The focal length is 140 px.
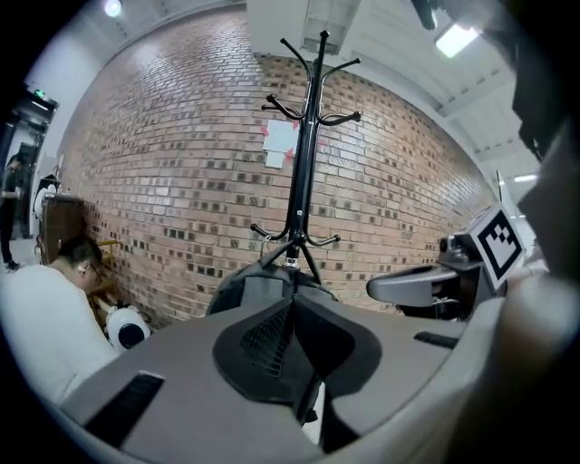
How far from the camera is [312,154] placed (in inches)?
12.79

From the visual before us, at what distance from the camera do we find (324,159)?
28.12 inches

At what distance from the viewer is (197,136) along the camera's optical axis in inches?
24.91

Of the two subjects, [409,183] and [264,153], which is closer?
[264,153]

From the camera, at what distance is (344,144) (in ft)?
2.363

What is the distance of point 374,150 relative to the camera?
2.434 ft

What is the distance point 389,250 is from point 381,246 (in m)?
0.080

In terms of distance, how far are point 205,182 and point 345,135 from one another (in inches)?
34.76

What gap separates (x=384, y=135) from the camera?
744 mm

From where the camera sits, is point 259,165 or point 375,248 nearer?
point 259,165

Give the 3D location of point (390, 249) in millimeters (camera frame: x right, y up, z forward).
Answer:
(656, -118, 788)

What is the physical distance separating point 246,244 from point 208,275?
299mm

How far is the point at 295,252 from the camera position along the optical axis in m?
0.330

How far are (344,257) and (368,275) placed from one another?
21.8 cm

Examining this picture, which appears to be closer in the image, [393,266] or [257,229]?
[257,229]

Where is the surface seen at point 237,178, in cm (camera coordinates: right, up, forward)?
(-28.6, 28.5, 67.8)

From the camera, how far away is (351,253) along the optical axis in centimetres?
76.0
